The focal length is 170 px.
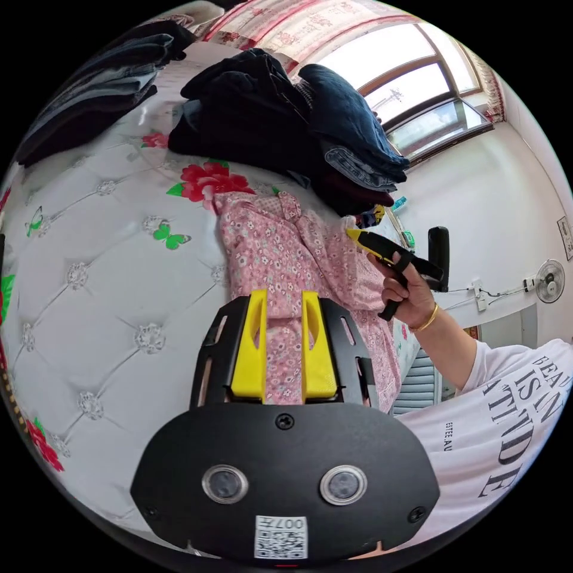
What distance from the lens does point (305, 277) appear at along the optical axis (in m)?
0.268

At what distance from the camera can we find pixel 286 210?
10.99 inches

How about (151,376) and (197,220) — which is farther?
(197,220)

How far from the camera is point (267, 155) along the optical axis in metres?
0.279

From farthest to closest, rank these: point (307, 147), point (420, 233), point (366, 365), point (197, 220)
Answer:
point (420, 233) → point (307, 147) → point (197, 220) → point (366, 365)

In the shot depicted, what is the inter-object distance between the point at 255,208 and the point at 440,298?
1.824m

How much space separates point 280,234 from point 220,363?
22.3 centimetres

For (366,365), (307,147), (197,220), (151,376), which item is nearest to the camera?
(366,365)

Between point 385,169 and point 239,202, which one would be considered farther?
point 385,169

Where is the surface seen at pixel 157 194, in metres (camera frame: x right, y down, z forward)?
(-0.184, -0.135, 0.169)

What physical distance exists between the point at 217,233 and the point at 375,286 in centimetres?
37.8

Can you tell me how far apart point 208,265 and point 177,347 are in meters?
0.104

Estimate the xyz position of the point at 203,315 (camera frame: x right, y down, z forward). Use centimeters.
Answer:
(-9.7, 2.8, 17.7)

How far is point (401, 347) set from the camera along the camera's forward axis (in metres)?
0.537

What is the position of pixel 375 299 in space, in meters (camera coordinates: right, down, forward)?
(0.218, 0.022, 0.392)

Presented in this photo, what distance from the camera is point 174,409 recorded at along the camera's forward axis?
4.86 inches

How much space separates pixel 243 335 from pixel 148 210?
217mm

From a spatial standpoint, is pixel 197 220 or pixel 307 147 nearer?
pixel 197 220

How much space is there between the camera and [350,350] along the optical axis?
78 millimetres

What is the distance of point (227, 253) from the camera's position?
21.7cm

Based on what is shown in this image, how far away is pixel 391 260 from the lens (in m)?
0.210

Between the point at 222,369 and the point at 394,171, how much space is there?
21.38 inches

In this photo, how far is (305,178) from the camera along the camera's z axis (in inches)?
14.80
